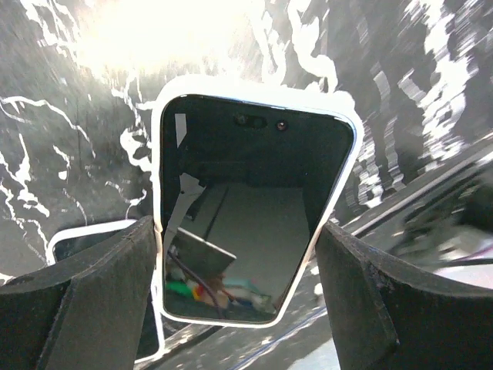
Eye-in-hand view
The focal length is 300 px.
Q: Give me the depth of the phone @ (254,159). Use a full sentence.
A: The phone @ (254,159) lies at roughly 0.120 m from the camera.
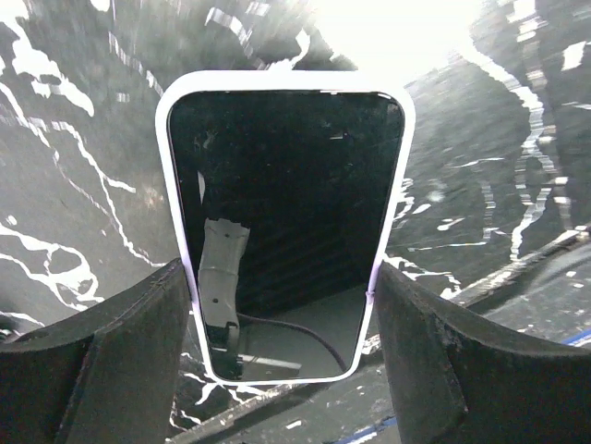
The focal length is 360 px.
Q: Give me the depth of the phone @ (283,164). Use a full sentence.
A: The phone @ (283,164) lies at roughly 0.113 m from the camera.
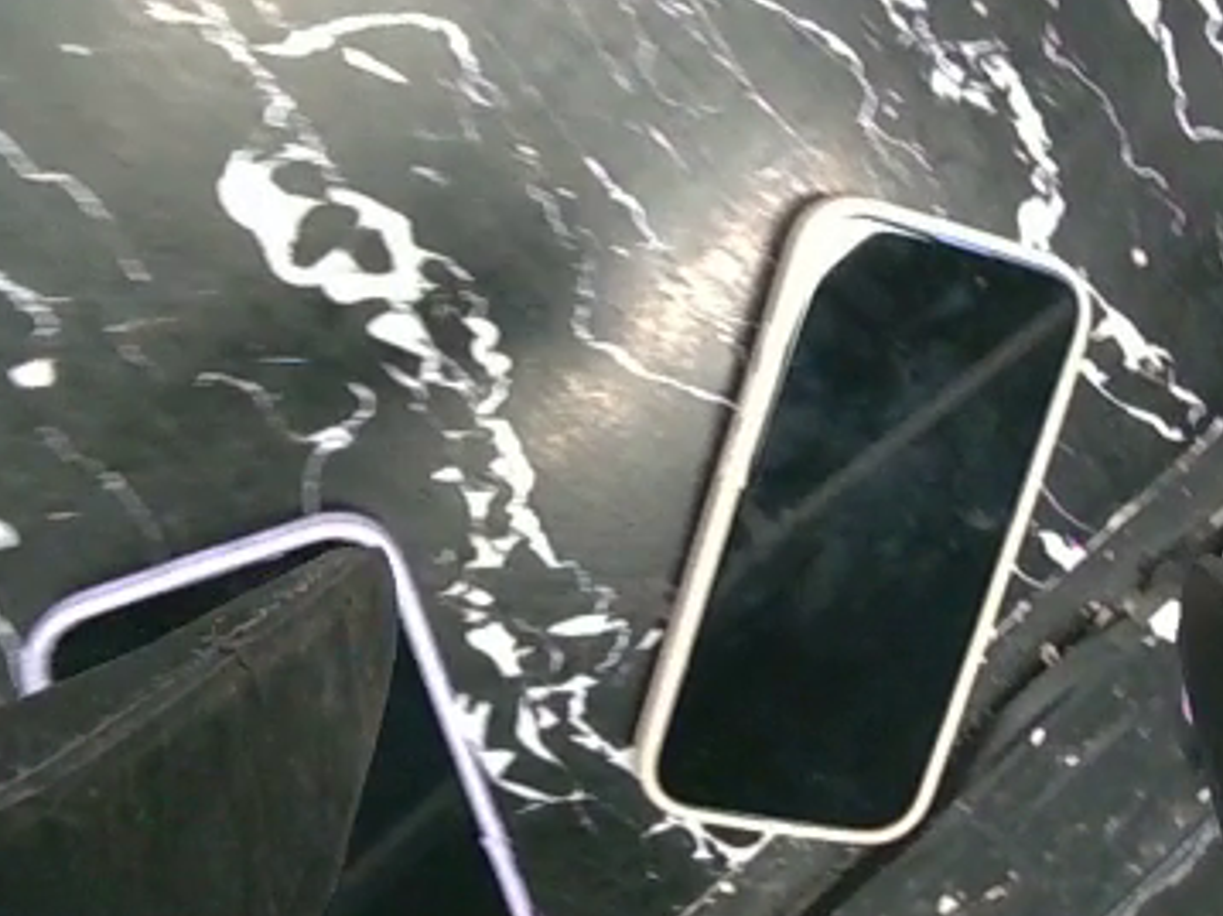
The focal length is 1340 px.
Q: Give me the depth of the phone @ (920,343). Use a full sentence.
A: The phone @ (920,343) lies at roughly 0.308 m from the camera.
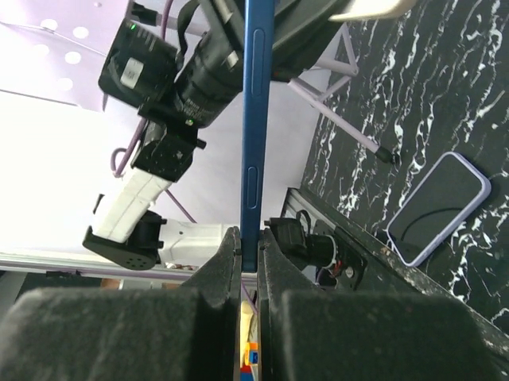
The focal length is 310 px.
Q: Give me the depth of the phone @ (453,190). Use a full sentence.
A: The phone @ (453,190) lies at roughly 0.374 m from the camera.
